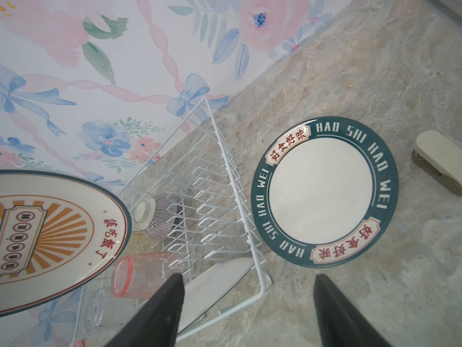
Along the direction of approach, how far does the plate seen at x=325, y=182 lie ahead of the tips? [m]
~0.181 m

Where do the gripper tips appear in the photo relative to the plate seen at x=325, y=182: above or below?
below

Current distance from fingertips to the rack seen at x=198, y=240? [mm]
~352 mm

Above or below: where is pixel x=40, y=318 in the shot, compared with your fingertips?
below

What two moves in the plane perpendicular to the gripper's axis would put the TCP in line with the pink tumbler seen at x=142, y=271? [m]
0.184 m to the left; 0.214 m down

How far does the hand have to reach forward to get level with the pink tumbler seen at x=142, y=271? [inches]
~6.9 in

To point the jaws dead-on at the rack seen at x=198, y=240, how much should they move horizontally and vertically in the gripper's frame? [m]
0.103 m to the left; 0.221 m down

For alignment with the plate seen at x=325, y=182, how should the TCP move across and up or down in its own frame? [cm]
11.4 cm to the right; 4.9 cm down

